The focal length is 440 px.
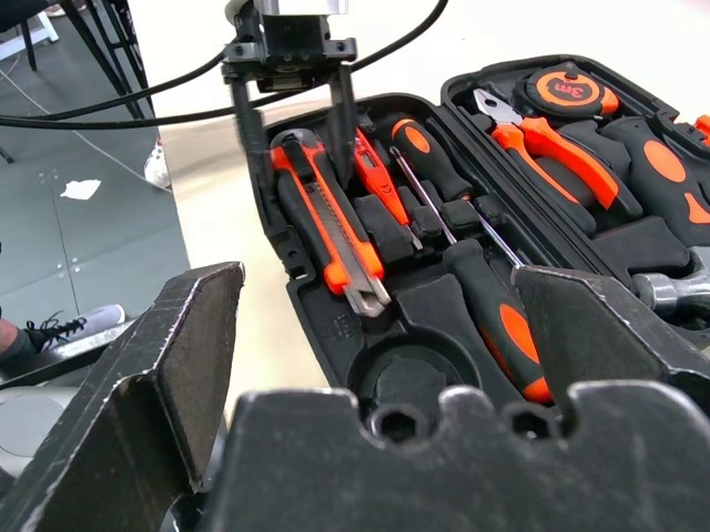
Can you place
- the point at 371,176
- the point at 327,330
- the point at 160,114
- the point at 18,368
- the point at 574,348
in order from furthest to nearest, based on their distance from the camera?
the point at 18,368
the point at 160,114
the point at 371,176
the point at 327,330
the point at 574,348

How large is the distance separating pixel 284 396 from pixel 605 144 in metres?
0.305

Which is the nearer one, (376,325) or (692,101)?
(376,325)

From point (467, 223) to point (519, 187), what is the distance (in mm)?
43

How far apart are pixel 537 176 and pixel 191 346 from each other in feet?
0.826

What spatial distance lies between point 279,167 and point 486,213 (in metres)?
0.128

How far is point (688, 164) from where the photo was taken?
27.7 centimetres

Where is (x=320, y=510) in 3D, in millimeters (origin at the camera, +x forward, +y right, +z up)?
(40, -3, -23)

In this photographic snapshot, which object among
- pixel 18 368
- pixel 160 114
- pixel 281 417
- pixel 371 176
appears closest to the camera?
pixel 281 417

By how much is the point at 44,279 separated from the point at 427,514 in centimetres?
140.1

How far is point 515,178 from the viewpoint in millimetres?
267

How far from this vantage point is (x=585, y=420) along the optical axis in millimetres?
49

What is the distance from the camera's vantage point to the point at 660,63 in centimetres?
38.9

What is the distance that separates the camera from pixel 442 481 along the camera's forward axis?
0.042m

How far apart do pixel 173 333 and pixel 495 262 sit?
0.683 feet

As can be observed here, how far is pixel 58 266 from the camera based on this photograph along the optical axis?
1.196m

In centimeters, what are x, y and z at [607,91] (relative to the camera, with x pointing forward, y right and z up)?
(32.0, 18.7, 12.6)

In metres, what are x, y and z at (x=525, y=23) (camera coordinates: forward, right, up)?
(0.449, 0.178, 0.246)

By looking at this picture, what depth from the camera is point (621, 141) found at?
28.8 centimetres

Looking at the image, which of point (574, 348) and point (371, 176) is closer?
point (574, 348)

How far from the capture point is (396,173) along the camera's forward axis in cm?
29.4

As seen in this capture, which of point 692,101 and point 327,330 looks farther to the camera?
point 692,101

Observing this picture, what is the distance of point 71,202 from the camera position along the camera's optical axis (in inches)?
53.55
